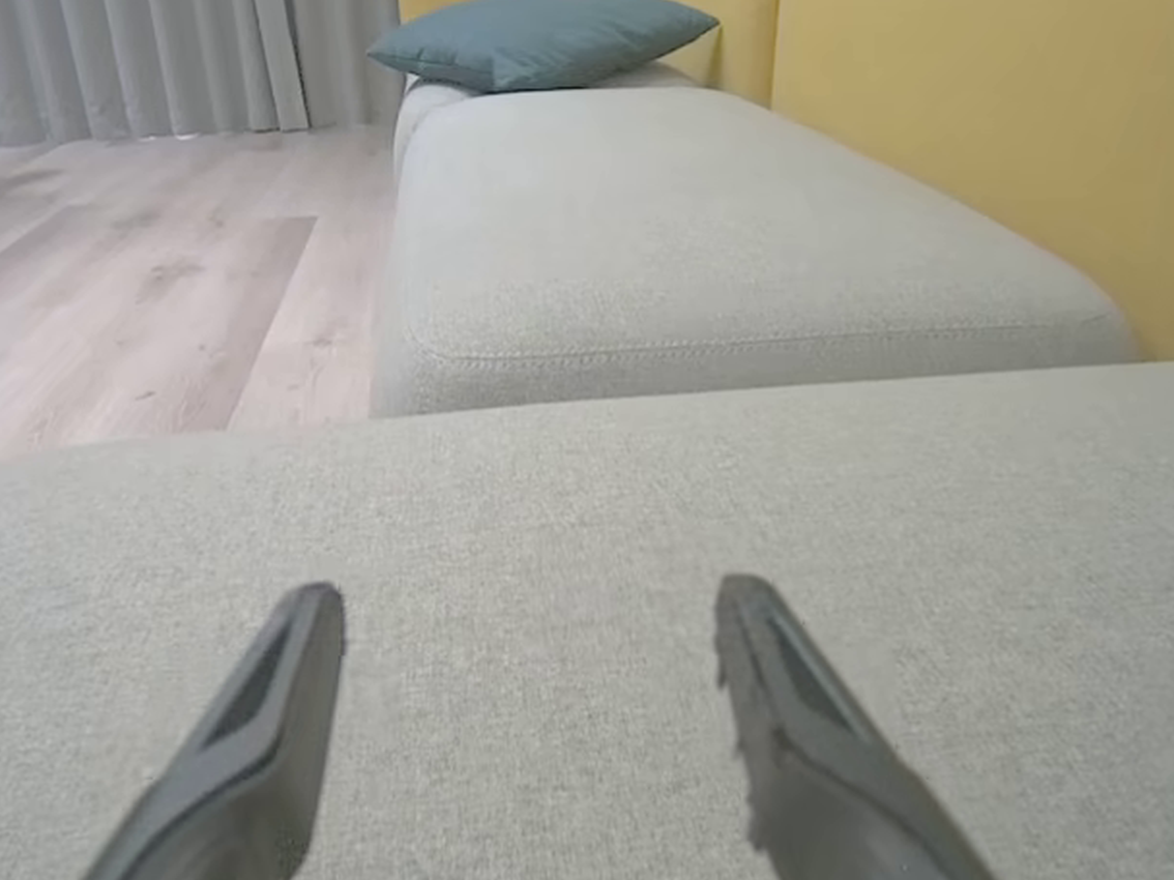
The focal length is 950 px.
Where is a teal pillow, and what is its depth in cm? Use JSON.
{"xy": [563, 33], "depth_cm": 160.4}
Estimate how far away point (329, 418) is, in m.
1.352
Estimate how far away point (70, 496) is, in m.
0.426
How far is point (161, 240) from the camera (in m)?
2.208
